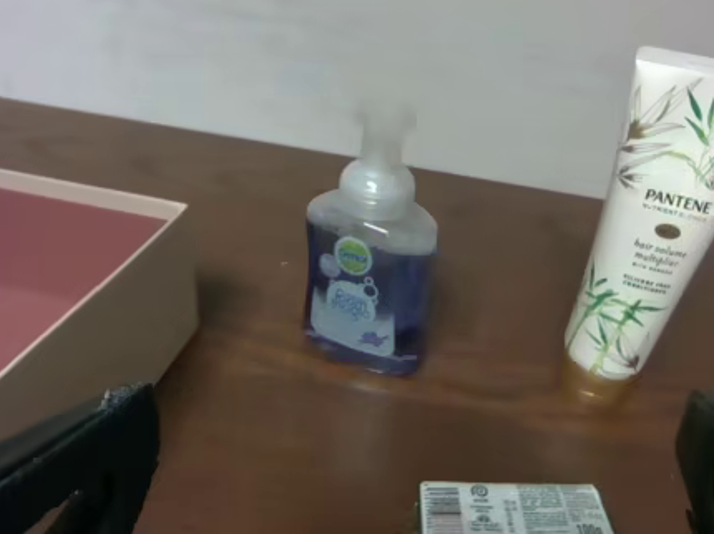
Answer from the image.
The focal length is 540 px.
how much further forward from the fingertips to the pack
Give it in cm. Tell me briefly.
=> Something like 9.7 cm.
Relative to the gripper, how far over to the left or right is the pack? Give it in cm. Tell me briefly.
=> Close to 4.6 cm right.
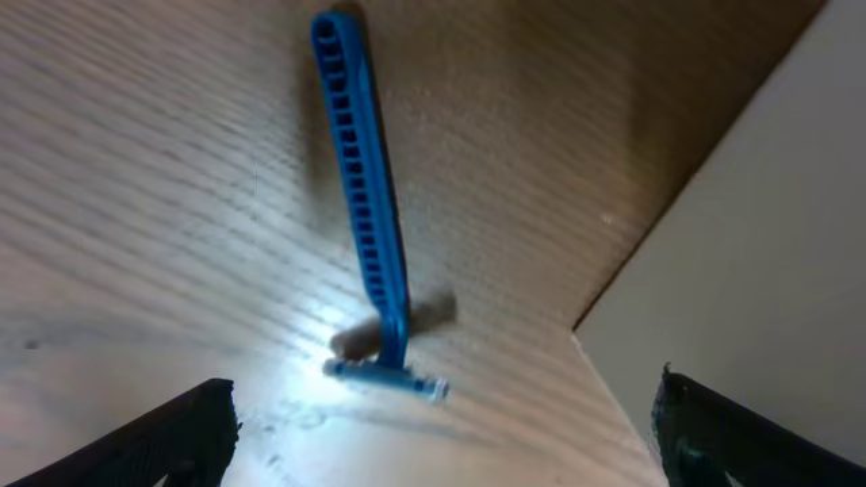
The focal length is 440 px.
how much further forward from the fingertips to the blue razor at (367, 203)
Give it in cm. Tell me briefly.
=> Something like 4.9 cm.
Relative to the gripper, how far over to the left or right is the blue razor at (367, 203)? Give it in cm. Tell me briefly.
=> Close to 1.9 cm left.
